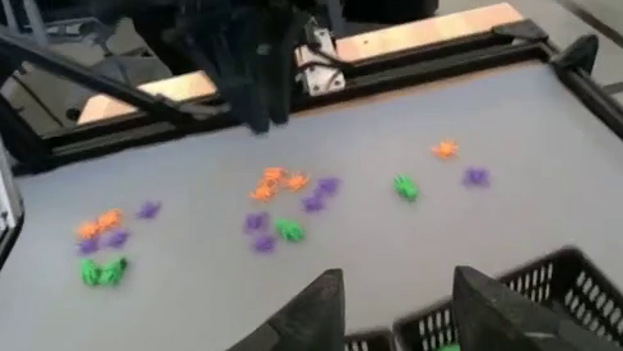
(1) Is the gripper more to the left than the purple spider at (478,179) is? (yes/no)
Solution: yes
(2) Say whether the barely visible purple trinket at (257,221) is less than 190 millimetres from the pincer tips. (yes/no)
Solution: no
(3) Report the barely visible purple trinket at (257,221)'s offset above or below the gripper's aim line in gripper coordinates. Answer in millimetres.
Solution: Down by 100 millimetres.
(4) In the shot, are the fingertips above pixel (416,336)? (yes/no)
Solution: Yes.
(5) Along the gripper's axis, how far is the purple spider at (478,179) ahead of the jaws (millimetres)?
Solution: Roughly 340 millimetres.
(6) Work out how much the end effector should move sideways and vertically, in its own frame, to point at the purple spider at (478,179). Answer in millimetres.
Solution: Right by 119 millimetres, down by 55 millimetres.
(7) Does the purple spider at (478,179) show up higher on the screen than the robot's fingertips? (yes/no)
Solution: Yes.
